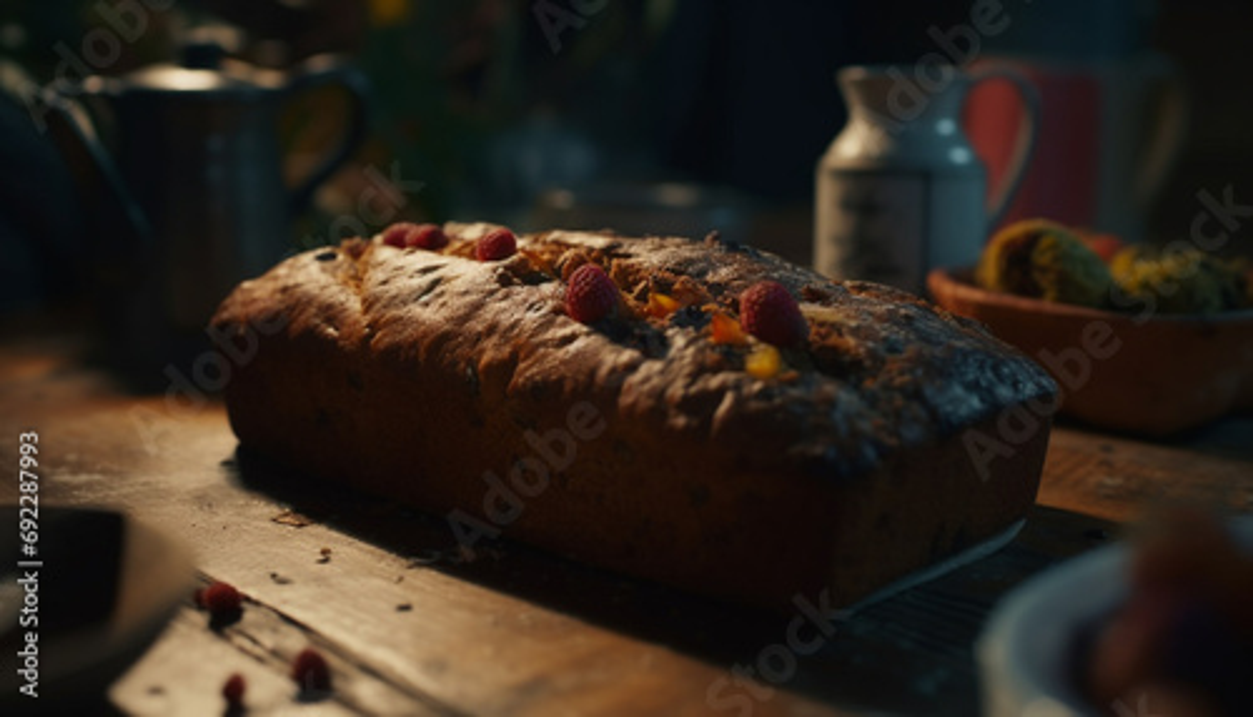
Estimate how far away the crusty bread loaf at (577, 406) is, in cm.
73.5
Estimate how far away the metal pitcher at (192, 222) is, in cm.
101.5
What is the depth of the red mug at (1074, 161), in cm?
111.2
